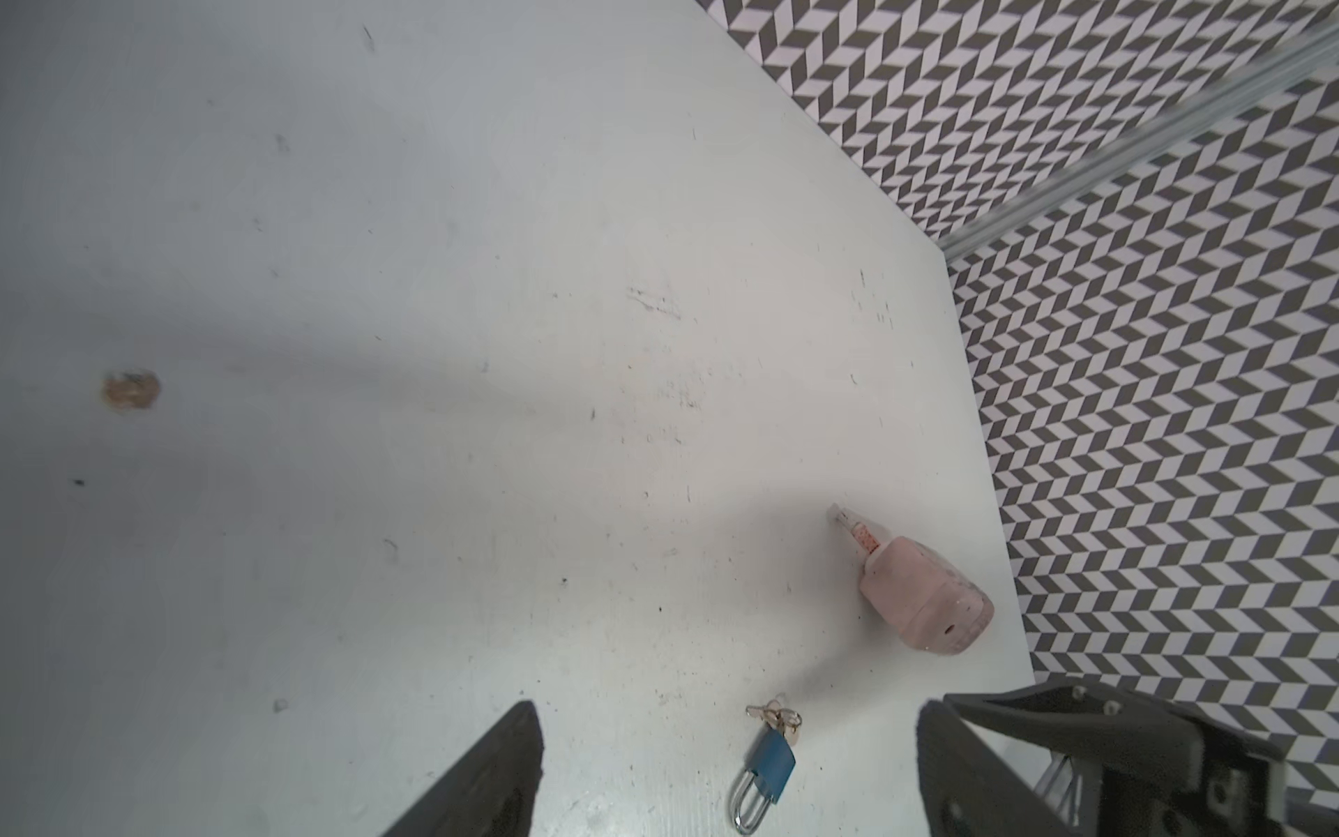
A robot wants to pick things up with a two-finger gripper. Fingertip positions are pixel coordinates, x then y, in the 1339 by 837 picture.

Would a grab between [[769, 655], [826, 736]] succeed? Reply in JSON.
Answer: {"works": false, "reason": "misses"}

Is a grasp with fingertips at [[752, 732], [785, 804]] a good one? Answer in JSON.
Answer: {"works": true}

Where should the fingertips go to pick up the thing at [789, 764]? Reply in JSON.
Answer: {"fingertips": [[752, 727], [790, 790]]}

